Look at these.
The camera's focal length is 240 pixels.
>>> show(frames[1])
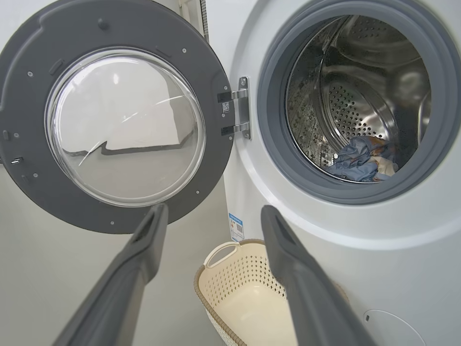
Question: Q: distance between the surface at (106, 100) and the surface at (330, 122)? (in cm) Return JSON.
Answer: {"result_cm": 55.2}

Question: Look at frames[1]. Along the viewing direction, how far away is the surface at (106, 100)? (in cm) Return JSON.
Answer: {"result_cm": 35.9}

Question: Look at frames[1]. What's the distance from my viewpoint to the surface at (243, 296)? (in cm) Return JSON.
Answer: {"result_cm": 59.5}

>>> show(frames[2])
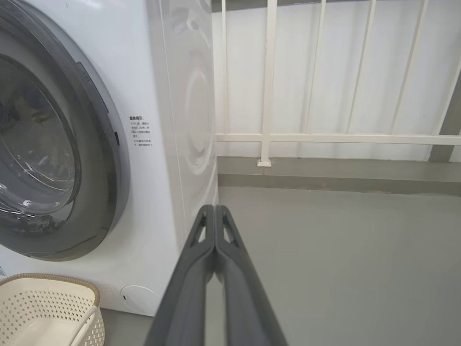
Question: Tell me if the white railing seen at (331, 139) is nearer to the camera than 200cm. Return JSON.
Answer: {"result": true}

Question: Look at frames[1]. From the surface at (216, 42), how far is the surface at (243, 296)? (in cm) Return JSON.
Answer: {"result_cm": 59.6}

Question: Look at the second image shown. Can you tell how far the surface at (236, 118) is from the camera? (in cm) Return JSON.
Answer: {"result_cm": 108.4}

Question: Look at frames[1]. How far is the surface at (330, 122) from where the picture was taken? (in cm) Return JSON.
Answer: {"result_cm": 65.5}

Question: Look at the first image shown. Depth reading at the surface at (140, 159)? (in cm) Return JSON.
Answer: {"result_cm": 41.8}

